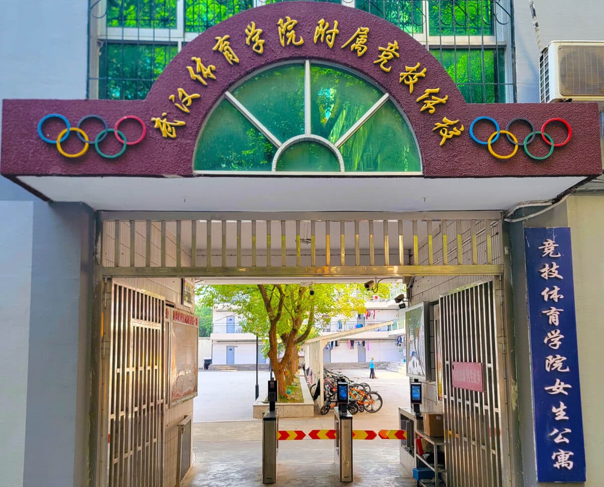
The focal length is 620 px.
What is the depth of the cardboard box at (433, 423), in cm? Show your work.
Opposite edges: (433, 412), (433, 437)
Real size ≈ 33.7 cm
Apparent size = 437 - 412 = 25 px
Distance from the camera = focal length · real size / apparent size = 620 · 33.7 / 25 = 835.8 cm
